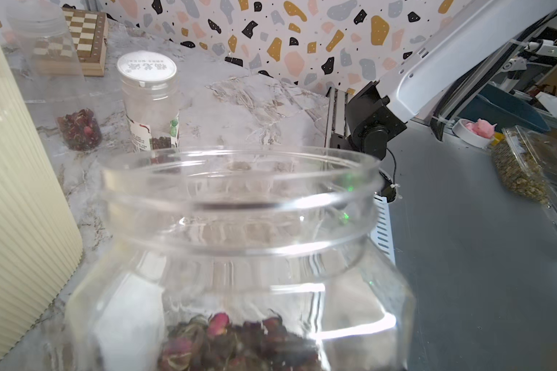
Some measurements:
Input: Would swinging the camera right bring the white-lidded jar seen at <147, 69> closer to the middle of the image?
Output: no
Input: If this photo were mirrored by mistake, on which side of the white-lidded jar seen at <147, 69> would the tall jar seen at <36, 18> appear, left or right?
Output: right
